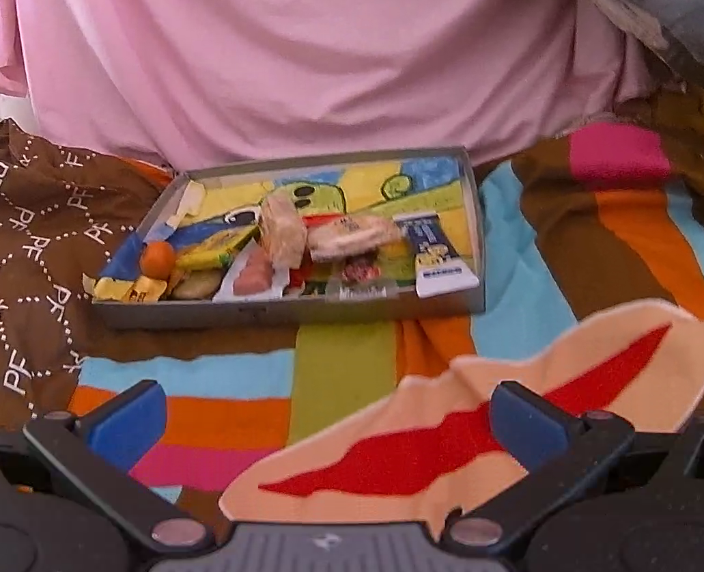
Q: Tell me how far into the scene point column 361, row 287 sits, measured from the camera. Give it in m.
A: Along the camera's viewing axis, point column 361, row 287 is 0.374 meters out.
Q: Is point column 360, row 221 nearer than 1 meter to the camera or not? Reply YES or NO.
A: YES.
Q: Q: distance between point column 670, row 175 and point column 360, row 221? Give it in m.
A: The 3D distance between point column 670, row 175 and point column 360, row 221 comes to 0.270 meters.
